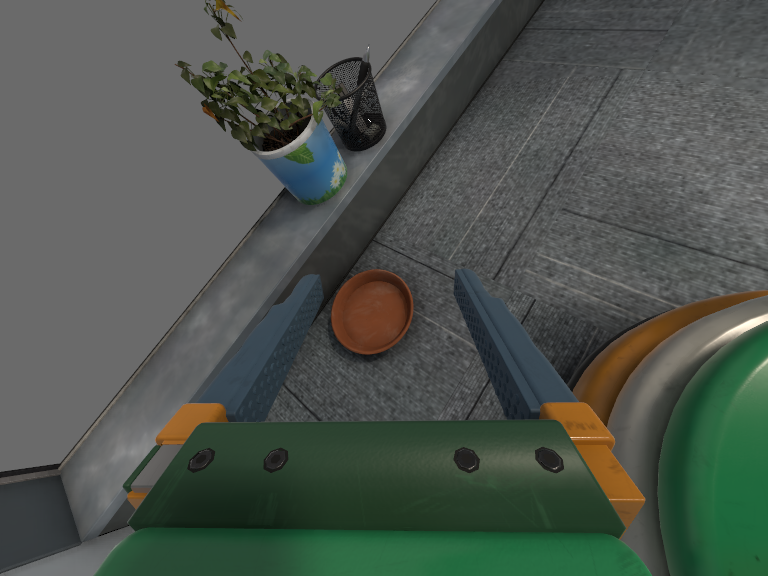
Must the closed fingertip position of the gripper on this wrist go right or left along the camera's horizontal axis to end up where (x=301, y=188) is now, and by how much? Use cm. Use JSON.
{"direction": "left", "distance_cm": 12.6}

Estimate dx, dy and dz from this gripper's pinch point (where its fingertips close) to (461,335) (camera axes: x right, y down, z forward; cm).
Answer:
(12.0, 7.7, 26.0)

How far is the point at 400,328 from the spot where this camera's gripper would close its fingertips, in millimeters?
296

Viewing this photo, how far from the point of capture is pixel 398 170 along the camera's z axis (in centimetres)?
51.8

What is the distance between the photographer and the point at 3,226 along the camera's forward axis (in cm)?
26.8

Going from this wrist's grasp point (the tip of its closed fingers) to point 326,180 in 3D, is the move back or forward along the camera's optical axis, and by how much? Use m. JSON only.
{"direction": "forward", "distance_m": 0.243}

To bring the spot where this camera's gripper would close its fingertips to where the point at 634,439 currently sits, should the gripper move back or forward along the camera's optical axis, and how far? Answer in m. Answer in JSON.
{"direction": "forward", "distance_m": 0.040}

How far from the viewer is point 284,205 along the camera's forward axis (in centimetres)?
47.2

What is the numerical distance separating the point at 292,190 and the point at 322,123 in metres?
0.105

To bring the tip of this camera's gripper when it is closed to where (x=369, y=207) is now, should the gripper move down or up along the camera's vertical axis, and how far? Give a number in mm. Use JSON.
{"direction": "up", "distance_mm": 145}

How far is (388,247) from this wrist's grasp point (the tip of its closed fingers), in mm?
372

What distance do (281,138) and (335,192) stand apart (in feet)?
0.346

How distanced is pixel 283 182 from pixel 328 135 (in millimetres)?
95

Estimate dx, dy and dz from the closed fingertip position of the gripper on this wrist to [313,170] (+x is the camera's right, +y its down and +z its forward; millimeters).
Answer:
(-102, -165, 219)

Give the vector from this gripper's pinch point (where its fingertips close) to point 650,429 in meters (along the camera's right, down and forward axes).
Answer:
(0.198, 0.109, 0.037)

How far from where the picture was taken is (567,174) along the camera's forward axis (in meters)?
0.476

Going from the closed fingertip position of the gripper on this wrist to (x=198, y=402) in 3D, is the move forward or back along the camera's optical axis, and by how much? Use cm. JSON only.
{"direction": "back", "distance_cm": 8.8}

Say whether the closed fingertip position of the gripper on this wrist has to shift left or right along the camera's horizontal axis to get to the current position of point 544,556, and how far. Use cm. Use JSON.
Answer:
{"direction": "right", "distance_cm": 2.1}

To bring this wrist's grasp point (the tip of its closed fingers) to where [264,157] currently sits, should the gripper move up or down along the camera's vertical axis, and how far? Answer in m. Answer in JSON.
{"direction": "up", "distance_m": 0.170}

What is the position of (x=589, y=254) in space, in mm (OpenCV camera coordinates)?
(313, -51, 416)
